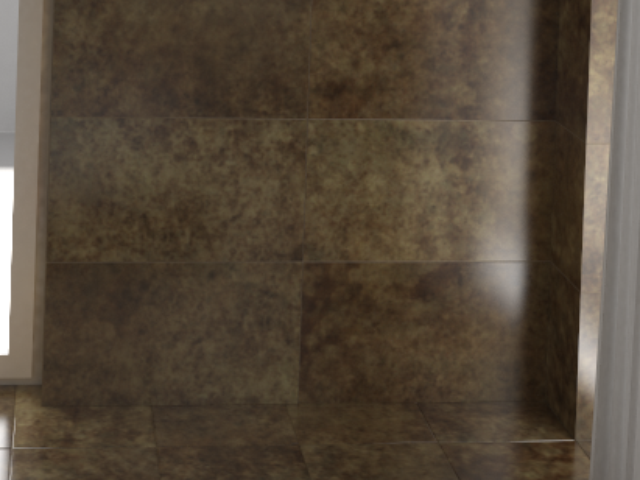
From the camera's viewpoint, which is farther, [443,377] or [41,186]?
[443,377]

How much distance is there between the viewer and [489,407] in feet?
12.3

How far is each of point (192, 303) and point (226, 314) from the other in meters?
0.09

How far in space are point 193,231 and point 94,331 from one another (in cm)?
34

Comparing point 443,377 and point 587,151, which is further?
point 443,377

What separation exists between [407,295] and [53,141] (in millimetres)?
973

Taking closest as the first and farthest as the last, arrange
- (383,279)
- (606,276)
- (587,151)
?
(606,276)
(587,151)
(383,279)

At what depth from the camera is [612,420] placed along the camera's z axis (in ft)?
10.5

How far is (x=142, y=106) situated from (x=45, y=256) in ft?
1.42

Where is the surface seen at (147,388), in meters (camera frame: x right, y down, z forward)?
(-0.43, 0.35, 3.59)

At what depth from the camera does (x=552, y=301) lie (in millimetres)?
3686

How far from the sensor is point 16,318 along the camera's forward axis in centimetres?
358

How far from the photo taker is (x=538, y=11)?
11.3 feet

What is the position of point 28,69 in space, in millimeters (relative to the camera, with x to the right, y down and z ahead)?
(-722, -398, 3374)

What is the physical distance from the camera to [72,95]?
3.31 m

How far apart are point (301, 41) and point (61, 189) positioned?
2.26 ft

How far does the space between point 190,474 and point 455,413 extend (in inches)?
28.9

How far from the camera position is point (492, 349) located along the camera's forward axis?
3.72 metres

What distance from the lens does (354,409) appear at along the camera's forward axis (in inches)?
145

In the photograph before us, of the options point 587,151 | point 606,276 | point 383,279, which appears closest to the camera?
point 606,276

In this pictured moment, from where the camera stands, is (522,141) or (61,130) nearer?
(61,130)

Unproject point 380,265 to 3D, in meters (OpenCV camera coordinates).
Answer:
(0.15, 0.06, 3.60)

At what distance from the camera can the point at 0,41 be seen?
5.77 meters
